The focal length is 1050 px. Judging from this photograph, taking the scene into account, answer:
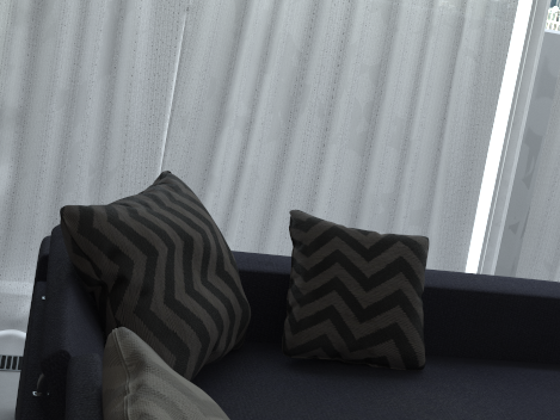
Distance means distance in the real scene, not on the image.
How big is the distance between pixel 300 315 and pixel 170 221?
470 millimetres

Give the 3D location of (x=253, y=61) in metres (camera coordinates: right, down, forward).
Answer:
(-0.09, -0.49, 3.45)

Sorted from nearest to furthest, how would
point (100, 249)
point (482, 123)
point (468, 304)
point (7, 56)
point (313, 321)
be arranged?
point (100, 249) → point (313, 321) → point (468, 304) → point (7, 56) → point (482, 123)

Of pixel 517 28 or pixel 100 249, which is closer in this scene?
pixel 100 249

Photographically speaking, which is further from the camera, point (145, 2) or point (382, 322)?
point (145, 2)

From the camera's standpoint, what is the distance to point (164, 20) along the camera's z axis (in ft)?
11.0

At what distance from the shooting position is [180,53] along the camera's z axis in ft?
11.1

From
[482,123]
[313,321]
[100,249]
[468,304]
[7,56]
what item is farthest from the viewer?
[482,123]

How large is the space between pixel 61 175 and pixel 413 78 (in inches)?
46.6

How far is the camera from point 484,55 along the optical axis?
11.7 ft

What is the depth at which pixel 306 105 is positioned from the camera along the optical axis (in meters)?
3.51

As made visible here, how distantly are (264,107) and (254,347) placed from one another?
911mm

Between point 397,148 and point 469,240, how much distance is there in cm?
45

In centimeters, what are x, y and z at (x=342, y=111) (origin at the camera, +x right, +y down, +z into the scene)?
(21, -33, 356)

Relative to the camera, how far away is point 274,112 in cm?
352

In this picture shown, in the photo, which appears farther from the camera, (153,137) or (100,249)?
(153,137)

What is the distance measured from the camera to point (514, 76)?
3.72 metres

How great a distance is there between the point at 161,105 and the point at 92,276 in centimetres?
112

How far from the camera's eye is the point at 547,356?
10.4 feet

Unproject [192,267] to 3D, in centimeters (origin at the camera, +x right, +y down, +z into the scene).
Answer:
(-20, 13, 259)

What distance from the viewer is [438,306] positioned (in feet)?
10.1

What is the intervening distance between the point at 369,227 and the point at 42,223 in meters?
1.08

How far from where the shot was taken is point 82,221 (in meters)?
2.38
